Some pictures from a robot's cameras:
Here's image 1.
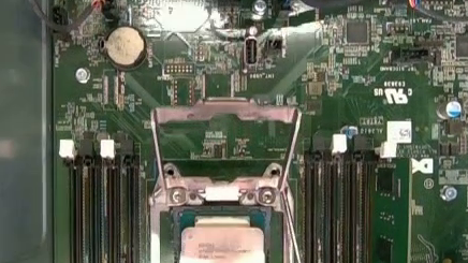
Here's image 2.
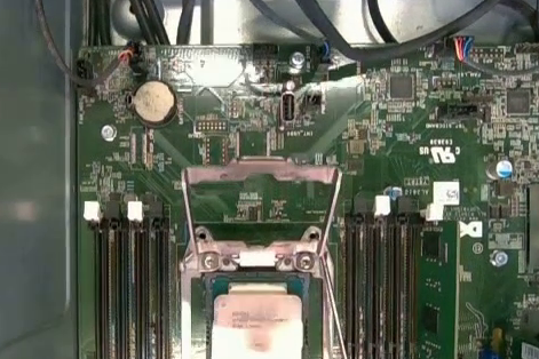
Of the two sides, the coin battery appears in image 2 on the left.
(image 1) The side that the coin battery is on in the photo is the left.
